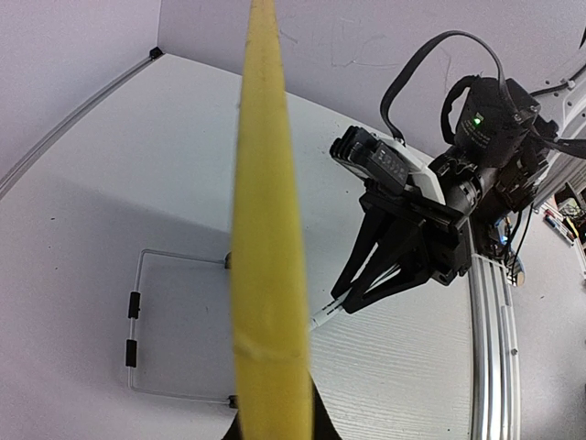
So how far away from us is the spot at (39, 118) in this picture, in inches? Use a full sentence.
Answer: The photo places the spot at (39, 118) at a depth of 15 inches.
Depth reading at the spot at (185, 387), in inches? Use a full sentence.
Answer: The camera sees the spot at (185, 387) at a depth of 10 inches.
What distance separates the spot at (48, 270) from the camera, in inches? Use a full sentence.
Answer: From where the picture was taken, the spot at (48, 270) is about 11 inches away.
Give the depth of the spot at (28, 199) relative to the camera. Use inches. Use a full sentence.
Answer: Relative to the camera, the spot at (28, 199) sits at a depth of 13 inches.
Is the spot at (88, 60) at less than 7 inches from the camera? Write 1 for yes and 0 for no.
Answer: 0
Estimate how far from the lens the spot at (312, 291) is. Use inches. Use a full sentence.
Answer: From the viewpoint of this photo, the spot at (312, 291) is 14 inches away.
